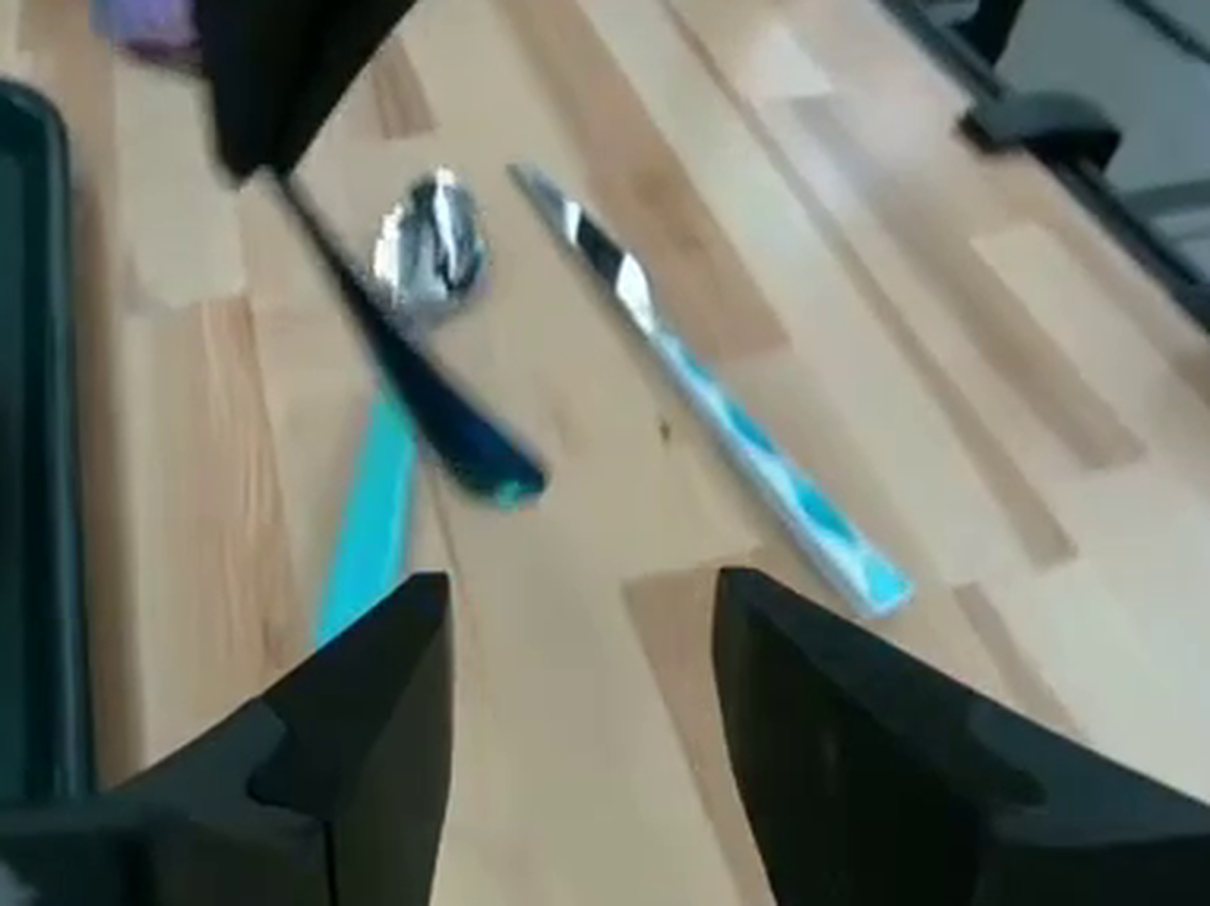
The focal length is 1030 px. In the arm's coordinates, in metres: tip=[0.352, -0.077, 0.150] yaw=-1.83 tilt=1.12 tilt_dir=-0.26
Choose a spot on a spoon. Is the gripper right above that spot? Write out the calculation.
Spoon: pixel (434, 241)
Spot straight below the gripper: below the picture
Offset right in the picture: about -0.036 m
Offset up in the picture: about 0.240 m
Picture right, in the arm's axes = (cos(yaw), sin(yaw)) = (cos(-1.83), sin(-1.83)) = (-0.256, -0.967)
Picture up, in the arm's axes = (-sin(yaw), cos(yaw)) = (0.967, -0.256)
Move = offset right * picture right + offset up * picture up = -0.036 * (-0.256, -0.967) + 0.240 * (0.967, -0.256) = (0.241, -0.027) m
Goal = tip + move = (0.352, -0.077) + (0.241, -0.027) = (0.593, -0.104) m
Length of the move = sqrt(0.241^2 + (-0.027)^2) = 0.243 m
Lined up (within 0.02 m)? 0.243 >= 0.02, so no
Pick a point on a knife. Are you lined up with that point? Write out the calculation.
Knife: pixel (848, 557)
Spot straight below the gripper: below the picture
Offset right in the picture: about 0.085 m
Offset up in the picture: about 0.113 m
Picture right, in the arm's axes = (cos(yaw), sin(yaw)) = (cos(-1.83), sin(-1.83)) = (-0.256, -0.967)
Picture up, in the arm's axes = (-sin(yaw), cos(yaw)) = (0.967, -0.256)
Move = offset right * picture right + offset up * picture up = 0.085 * (-0.256, -0.967) + 0.113 * (0.967, -0.256) = (0.088, -0.111) m
Goal = tip + move = (0.352, -0.077) + (0.088, -0.111) = (0.440, -0.188) m
Length of the move = sqrt(0.088^2 + (-0.111)^2) = 0.142 m
Lined up (within 0.02 m)? 0.142 >= 0.02, so no
